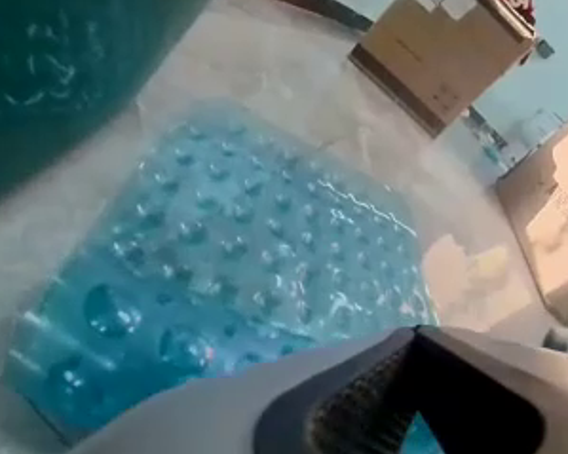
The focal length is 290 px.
Distance (the mat at (230,263), pixel (244,135)): 7 inches.
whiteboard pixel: Not in the image.
